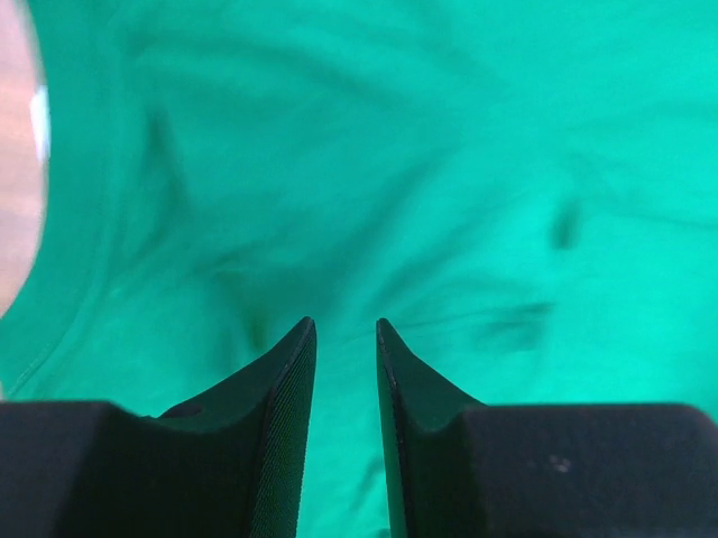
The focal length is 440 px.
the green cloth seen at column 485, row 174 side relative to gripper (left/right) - right
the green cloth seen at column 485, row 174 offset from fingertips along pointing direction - 68 mm
